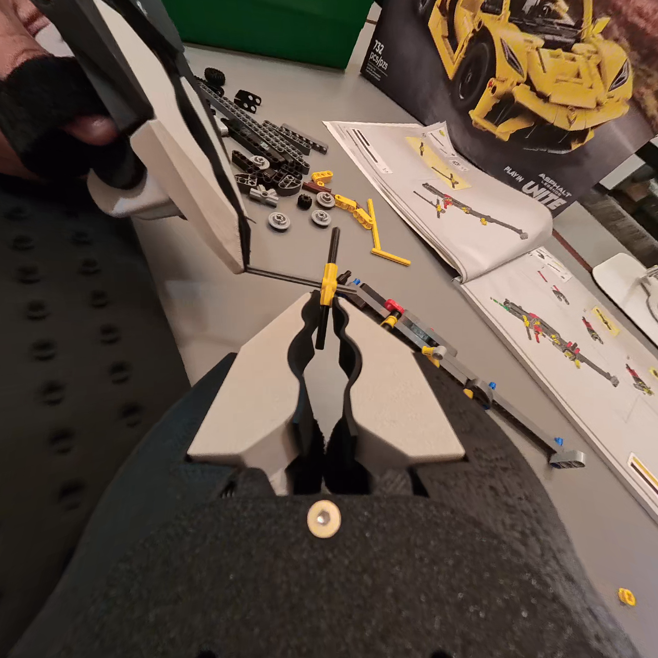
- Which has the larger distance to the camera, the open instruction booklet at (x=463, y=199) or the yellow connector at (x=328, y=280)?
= open instruction booklet
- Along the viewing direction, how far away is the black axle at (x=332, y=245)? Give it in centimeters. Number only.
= 15.7
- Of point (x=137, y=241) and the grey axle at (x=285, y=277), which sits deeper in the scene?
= point (x=137, y=241)
